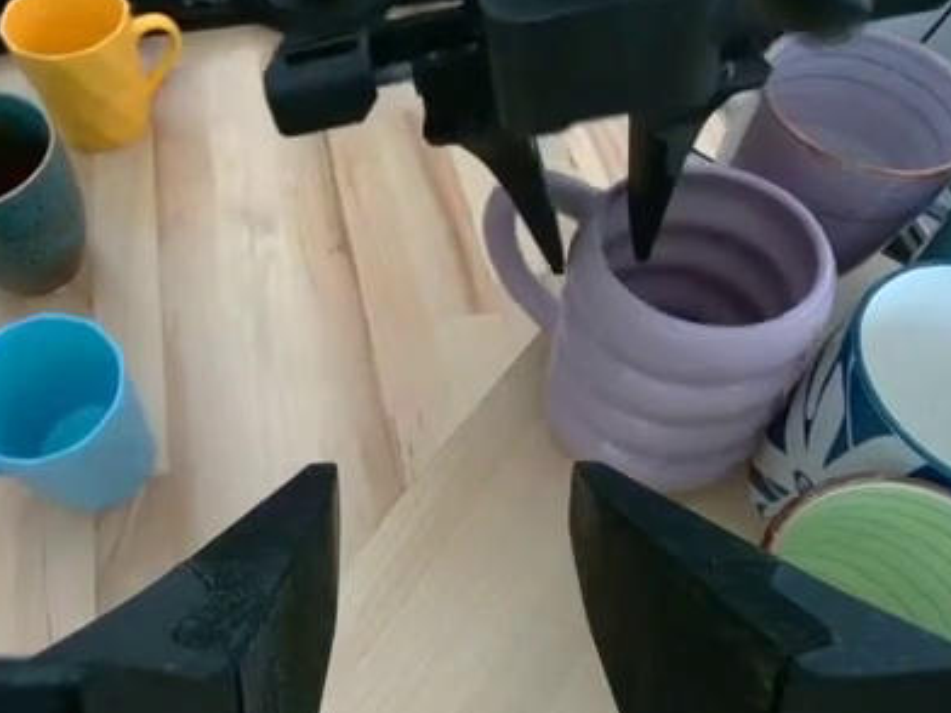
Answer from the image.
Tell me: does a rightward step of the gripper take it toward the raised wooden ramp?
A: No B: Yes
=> B
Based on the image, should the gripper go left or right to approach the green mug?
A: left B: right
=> B
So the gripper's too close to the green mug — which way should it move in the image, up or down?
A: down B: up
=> B
